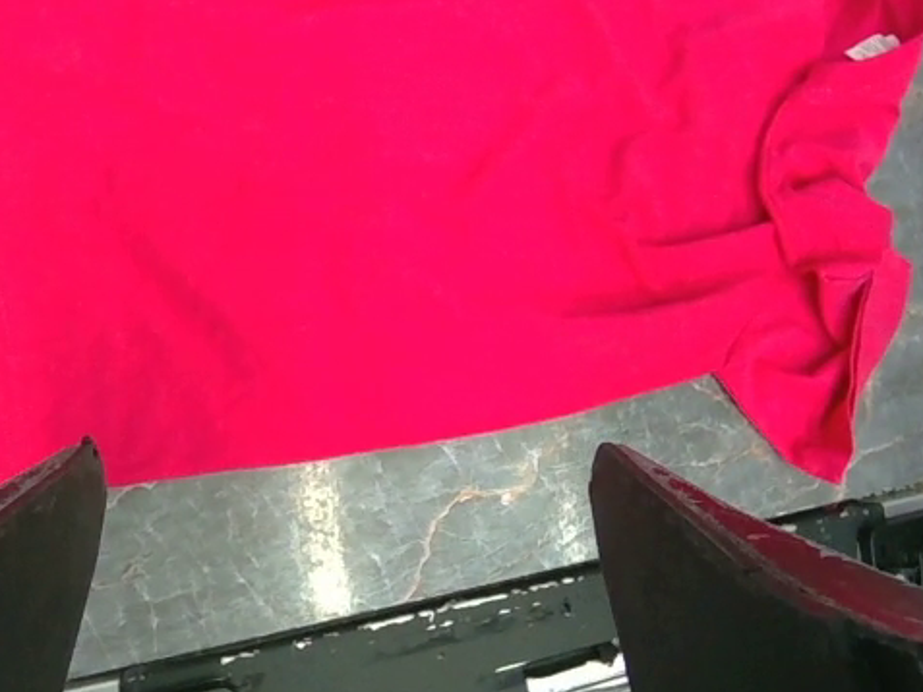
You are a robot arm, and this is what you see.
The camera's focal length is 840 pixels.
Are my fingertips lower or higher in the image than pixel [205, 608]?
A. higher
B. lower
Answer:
A
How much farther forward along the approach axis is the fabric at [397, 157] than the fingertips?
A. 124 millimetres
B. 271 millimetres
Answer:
B
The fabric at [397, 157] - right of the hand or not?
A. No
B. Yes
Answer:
B
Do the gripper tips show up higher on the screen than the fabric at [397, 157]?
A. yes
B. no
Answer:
B
